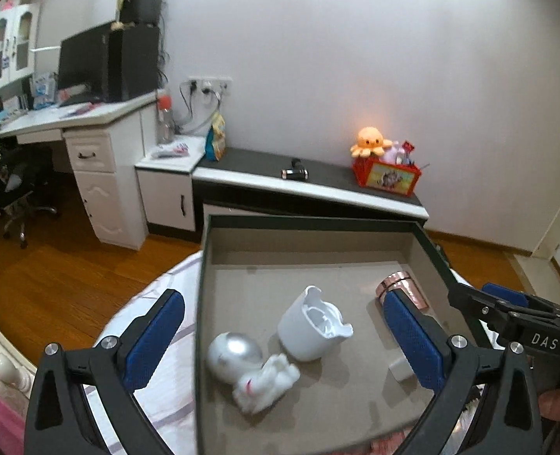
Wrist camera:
### Is pixel column 360, row 400 less than 100 mm away from where the picture was taken?
No.

### Which has the larger distance to the camera, pixel column 429, row 229 or pixel column 455, row 137?
Pixel column 429, row 229 is the farther one.

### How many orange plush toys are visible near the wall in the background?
One orange plush toy

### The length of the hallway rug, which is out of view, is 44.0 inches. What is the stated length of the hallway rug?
The stated length of the hallway rug is 44.0 inches.

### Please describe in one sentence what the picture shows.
The picture shows black gripper fingers with blue pads around a shallow grey container of small objects, in a room with a wooden floor and white furniture.

### what is distance of the silver-headed white figurine at column 249, row 366 to the camera
Depth: 145 mm.

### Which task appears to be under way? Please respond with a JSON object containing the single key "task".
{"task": "handling small items in a shallow container"}

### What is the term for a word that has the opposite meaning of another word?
An antonym

### Which of these is closer to the viewer: the rose-gold tin at column 412, row 290 or the small white charger block at column 399, row 368?
Going with the small white charger block.

